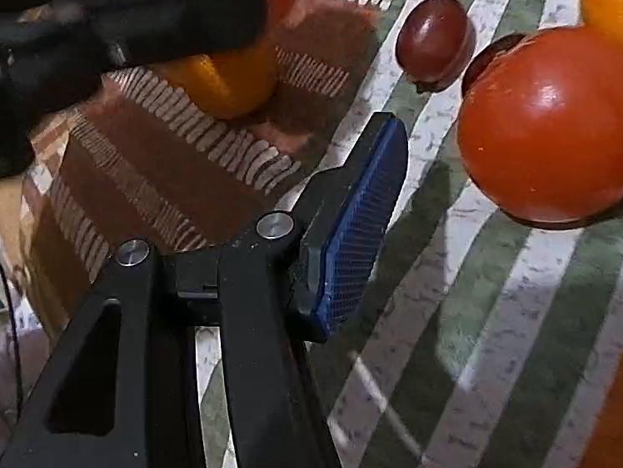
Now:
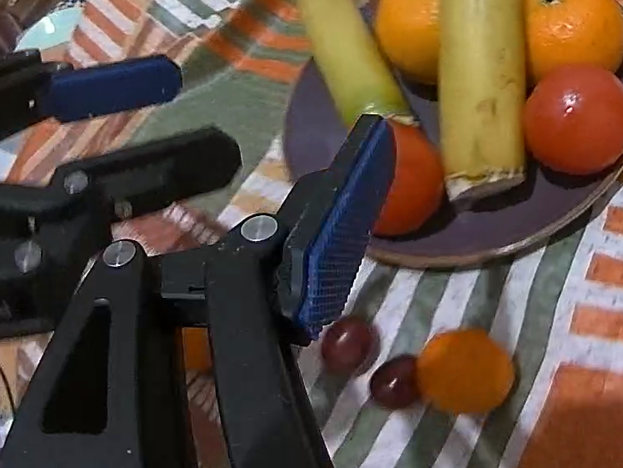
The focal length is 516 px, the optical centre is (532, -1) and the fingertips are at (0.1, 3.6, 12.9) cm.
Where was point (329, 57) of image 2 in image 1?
out of view
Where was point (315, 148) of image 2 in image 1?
out of view
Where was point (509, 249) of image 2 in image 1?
out of view
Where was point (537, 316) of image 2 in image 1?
out of view
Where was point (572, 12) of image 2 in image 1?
out of view
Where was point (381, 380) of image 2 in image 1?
[482, 70]
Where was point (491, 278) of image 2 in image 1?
out of view
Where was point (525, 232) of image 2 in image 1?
out of view
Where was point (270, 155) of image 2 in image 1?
out of view
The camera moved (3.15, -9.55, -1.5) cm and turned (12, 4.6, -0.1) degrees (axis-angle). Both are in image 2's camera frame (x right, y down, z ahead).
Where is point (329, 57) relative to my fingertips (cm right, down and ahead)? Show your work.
In image 1: out of view, so can't triangulate
Depth by eye ≈ 25.2 cm
Right of the camera ≈ -10.5 cm
Down from the camera ≈ 3.0 cm
Offset = (right, down, depth) − fingertips = (-10.5, 3.0, 25.2) − (0.1, 3.6, 12.9) = (-10.6, -0.6, 12.3) cm
If I closed now, would that point be between the fingertips? no
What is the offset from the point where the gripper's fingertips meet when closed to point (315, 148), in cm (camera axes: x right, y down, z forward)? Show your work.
In image 1: out of view, so can't triangulate
Depth by eye ≈ 24.2 cm
Right of the camera ≈ -11.2 cm
Down from the camera ≈ 7.7 cm
Offset = (right, down, depth) − fingertips = (-11.2, 7.7, 24.2) − (0.1, 3.6, 12.9) = (-11.3, 4.1, 11.3) cm
If I closed now, would that point be between the fingertips? no
